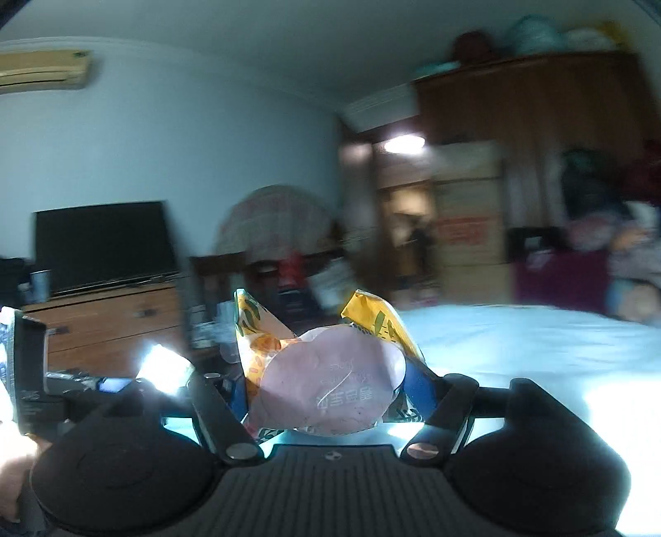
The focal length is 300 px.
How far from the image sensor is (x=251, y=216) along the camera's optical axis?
219.9cm

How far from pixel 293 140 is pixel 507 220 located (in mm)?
1887

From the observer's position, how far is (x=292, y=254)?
7.841 ft

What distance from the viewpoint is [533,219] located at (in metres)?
1.69

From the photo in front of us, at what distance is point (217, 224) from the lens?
2001 mm

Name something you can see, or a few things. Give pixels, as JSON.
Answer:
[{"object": "yellow-and-orange snack packet", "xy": [326, 379]}]

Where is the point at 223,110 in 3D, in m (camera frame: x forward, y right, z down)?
(2.016, -0.848, -1.345)

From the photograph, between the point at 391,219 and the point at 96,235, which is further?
the point at 391,219

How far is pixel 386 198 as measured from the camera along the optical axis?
320.7 cm

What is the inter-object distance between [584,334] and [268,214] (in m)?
2.17

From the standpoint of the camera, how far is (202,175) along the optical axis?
1916 millimetres

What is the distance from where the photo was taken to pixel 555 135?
4.798 ft

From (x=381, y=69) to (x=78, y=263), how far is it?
273.3 cm

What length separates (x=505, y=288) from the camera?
4.757ft

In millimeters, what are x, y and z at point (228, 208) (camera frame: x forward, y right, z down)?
(2061, -740, -540)

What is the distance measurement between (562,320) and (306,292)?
1.81 meters

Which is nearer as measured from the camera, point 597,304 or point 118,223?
point 597,304

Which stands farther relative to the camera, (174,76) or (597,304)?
(174,76)
